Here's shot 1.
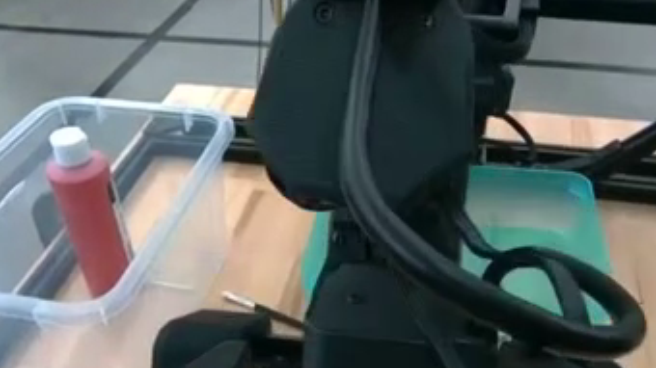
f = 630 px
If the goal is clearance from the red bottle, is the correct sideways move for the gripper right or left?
right

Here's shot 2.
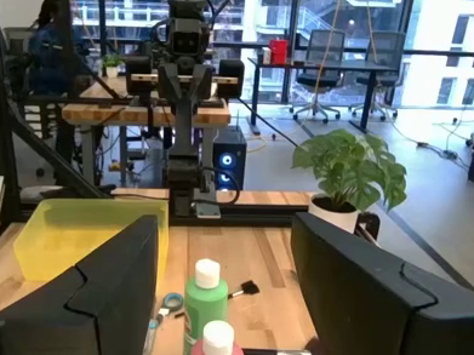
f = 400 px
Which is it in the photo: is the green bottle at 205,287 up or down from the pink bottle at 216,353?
up

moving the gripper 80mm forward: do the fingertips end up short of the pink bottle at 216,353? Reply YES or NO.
YES

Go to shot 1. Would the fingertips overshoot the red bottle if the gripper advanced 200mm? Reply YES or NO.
NO

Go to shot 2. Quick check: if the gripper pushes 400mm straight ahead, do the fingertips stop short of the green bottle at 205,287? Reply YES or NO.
NO

